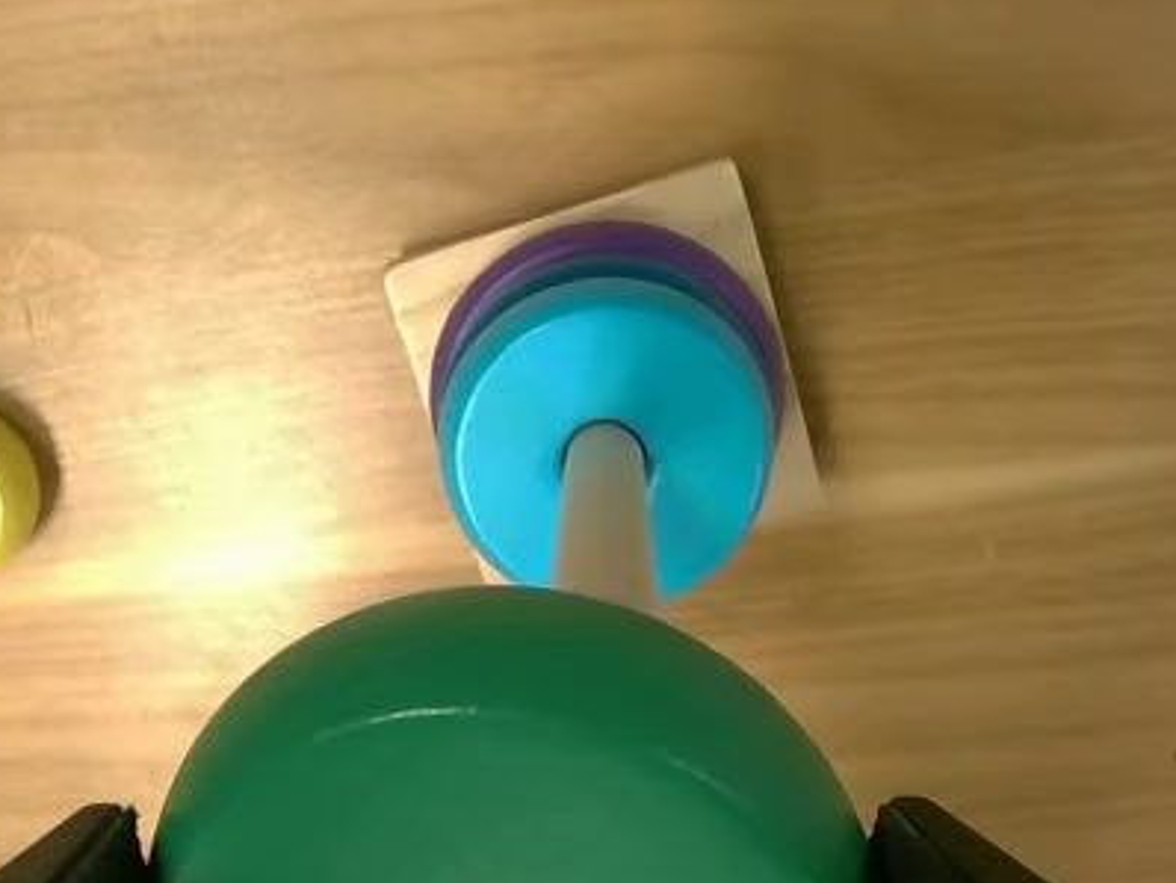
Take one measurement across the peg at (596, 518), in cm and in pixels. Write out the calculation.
Actual span ≈ 1.3 cm
Opposite edges: (562, 518), (648, 518)
Span in the image = 648 - 562 = 86 px
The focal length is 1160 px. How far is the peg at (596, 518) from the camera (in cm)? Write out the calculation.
Depth = focal length * actual span / span in the image = 1160 * 1.3 / 86 = 17.5 cm
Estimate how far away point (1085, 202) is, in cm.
26.8
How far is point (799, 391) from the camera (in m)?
0.286
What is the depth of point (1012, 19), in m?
0.258
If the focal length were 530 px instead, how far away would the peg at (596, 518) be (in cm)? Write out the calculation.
Depth = focal length * actual span / span in the image = 530 * 1.3 / 86 = 8.0 cm
